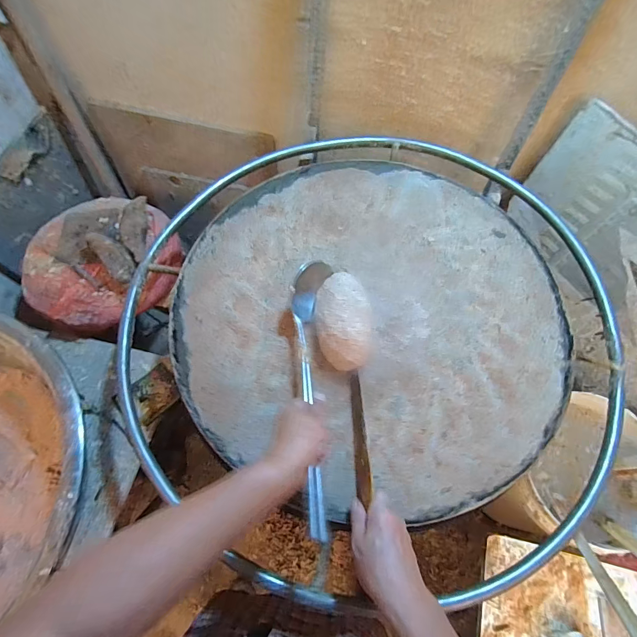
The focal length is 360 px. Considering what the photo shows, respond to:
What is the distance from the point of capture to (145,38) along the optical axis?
2.799 ft

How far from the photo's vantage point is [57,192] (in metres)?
1.00

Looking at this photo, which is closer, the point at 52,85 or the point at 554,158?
the point at 554,158

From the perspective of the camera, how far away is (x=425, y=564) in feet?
3.10

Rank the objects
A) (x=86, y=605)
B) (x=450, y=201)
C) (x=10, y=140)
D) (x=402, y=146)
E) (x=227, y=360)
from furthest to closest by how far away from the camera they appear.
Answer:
(x=10, y=140) → (x=402, y=146) → (x=450, y=201) → (x=227, y=360) → (x=86, y=605)

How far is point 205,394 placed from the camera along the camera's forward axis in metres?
0.52

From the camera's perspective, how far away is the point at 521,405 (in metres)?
0.52

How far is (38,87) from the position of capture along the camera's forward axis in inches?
36.16

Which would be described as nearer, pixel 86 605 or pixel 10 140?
pixel 86 605

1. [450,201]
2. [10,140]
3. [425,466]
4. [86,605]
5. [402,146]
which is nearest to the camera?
[86,605]

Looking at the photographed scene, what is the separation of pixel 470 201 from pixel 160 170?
0.90 metres

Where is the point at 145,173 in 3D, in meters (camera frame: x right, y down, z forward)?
(-0.531, -0.438, 1.143)

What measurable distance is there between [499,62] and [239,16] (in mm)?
519

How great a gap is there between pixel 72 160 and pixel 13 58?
0.23 m

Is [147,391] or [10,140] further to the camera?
[10,140]

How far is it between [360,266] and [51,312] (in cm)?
63.8

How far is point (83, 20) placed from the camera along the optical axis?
0.84m

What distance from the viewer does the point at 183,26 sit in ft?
2.65

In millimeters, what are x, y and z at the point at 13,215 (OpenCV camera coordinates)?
(-732, -243, 895)

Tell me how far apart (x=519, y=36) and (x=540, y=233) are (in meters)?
0.40

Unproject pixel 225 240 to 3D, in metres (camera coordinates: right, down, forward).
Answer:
(-0.162, -0.134, 0.645)

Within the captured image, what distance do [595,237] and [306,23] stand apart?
0.73 m

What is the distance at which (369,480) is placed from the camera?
0.43 meters
